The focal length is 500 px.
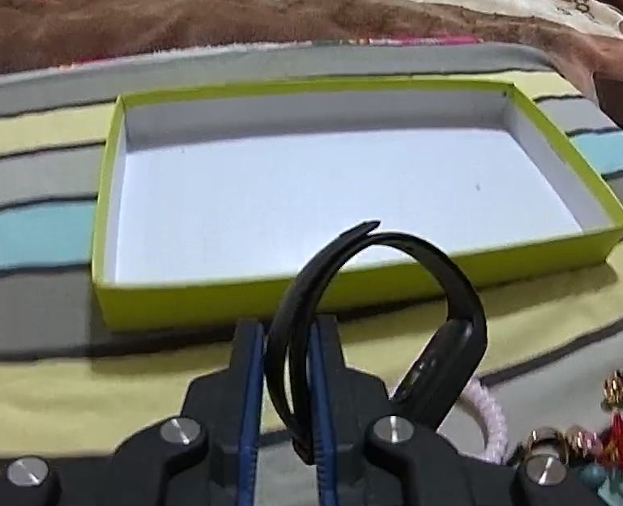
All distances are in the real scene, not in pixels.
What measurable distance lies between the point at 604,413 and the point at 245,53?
36.0cm

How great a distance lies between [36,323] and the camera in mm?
205

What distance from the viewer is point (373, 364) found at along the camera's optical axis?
211 mm

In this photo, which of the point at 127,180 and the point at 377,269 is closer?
the point at 377,269

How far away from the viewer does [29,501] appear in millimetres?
55

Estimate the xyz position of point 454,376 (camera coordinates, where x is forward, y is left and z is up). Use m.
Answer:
(0.130, -0.039, -0.034)

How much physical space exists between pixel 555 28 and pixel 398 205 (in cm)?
60.6

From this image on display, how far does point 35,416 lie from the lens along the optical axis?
0.577ft

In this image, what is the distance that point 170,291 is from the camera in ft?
0.626

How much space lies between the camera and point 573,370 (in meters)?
0.215

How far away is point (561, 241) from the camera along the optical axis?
0.757 feet

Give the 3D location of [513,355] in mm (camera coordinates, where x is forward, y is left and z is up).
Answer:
(219, -95, -50)

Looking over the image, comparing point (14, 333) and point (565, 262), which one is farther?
point (565, 262)

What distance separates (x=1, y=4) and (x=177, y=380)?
2.219 ft

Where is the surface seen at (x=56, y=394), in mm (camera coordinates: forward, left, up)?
(184, 106, -62)

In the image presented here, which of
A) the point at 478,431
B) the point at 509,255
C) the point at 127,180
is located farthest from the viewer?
the point at 127,180

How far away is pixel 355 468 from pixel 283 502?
0.114 m

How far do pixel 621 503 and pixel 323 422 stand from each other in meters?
0.182

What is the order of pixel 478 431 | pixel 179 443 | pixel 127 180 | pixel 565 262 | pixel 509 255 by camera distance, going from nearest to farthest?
pixel 179 443, pixel 478 431, pixel 509 255, pixel 565 262, pixel 127 180

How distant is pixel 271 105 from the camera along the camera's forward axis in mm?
308

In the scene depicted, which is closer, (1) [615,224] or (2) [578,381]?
(2) [578,381]

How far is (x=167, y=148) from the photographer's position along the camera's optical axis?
29.7cm

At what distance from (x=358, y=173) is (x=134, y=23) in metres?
0.419
